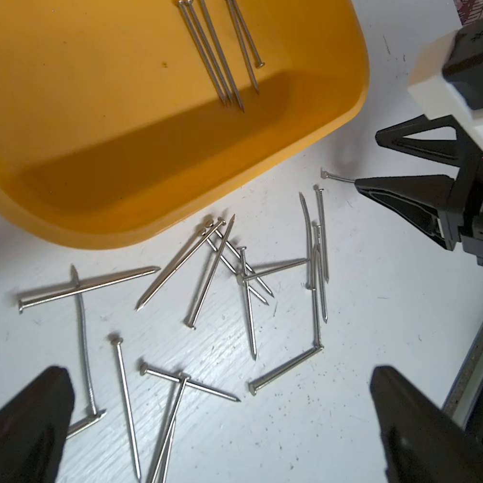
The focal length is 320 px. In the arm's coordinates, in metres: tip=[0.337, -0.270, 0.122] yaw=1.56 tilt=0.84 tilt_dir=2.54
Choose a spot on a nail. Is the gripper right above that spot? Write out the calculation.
Nail: at (141, 272)
Where the gripper would land: (126, 325)
Gap right in the picture: about 0.006 m
Gap up in the picture: about 0.028 m
Picture right, in the arm's axes = (cos(yaw), sin(yaw)) = (cos(1.56), sin(1.56)) = (0.011, 1.000)
Picture up, in the arm's axes = (-sin(yaw), cos(yaw)) = (-1.000, 0.011)
Move = gap right * picture right + gap up * picture up = 0.006 * (0.011, 1.000) + 0.028 * (-1.000, 0.011) = (-0.028, 0.006) m
Goal = tip + move = (0.337, -0.270) + (-0.028, 0.006) = (0.309, -0.264) m
Length of the move = sqrt((-0.028)^2 + 0.006^2) = 0.029 m
Lined up (within 0.02 m)? 0.029 >= 0.02, so no
